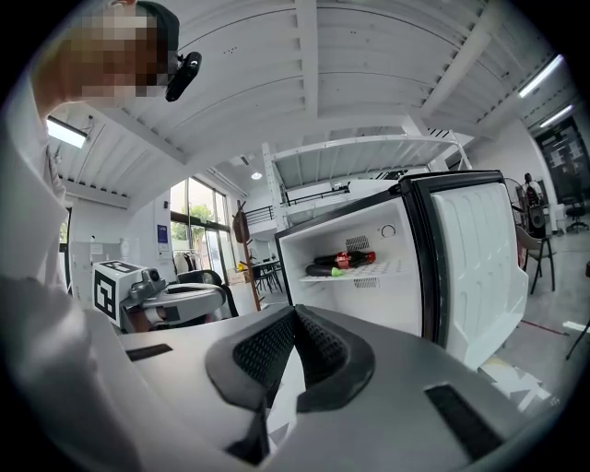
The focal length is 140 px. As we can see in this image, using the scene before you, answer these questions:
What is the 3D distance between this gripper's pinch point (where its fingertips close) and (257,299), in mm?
1126

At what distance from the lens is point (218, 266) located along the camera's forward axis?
4.737m

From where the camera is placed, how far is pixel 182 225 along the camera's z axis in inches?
139.37

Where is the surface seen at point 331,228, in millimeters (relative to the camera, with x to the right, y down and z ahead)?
(111, -25, 427)

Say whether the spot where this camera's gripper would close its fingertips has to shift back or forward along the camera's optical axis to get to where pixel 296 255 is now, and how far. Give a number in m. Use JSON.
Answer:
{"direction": "forward", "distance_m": 0.398}

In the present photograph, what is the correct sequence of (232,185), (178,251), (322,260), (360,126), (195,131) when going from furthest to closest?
(232,185), (178,251), (360,126), (195,131), (322,260)

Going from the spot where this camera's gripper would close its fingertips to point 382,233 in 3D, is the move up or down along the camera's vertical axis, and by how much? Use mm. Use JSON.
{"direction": "up", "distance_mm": 62}

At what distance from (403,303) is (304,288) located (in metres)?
0.358

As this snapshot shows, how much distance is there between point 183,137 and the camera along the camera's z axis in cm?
127.8

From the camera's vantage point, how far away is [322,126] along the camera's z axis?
1486 millimetres

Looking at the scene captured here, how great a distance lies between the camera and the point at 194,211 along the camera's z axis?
13.226ft

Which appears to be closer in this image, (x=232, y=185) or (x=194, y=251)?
(x=194, y=251)

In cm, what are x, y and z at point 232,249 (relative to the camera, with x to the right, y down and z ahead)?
(-279.3, 58.1, 583.4)

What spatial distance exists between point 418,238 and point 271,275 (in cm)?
388.3

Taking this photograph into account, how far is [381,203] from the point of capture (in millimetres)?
256

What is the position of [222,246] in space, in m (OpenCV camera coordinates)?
(-2.967, 0.420, 5.250)

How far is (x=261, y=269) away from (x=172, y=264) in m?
2.300

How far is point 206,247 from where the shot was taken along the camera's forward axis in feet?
14.349

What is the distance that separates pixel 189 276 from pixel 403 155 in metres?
2.103

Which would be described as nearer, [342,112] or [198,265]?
[342,112]

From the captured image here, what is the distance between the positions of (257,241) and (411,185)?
21.438 feet

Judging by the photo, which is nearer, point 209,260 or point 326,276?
point 326,276

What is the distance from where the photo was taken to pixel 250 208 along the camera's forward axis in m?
6.579

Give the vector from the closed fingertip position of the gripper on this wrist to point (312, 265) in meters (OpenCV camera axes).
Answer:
(0.067, 0.051, 0.372)

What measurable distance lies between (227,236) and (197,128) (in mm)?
4961

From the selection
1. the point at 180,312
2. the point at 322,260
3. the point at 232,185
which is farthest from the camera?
the point at 232,185

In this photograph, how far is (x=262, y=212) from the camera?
646.3cm
